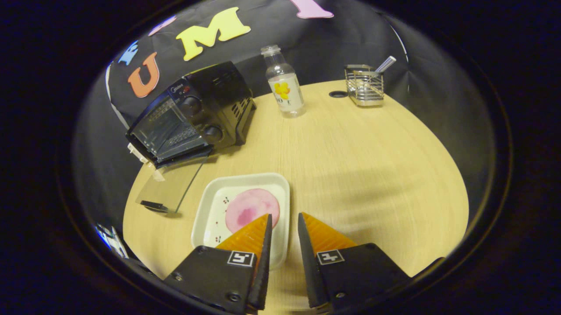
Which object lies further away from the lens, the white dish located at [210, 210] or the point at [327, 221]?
The white dish located at [210, 210].
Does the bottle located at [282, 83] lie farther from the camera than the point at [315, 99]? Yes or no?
No.
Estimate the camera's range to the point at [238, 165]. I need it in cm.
26.1 centimeters.
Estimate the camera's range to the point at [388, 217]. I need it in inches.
4.6 inches.
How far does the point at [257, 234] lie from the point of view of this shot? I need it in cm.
9.9 centimeters.
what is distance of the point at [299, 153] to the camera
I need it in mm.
233 millimeters.
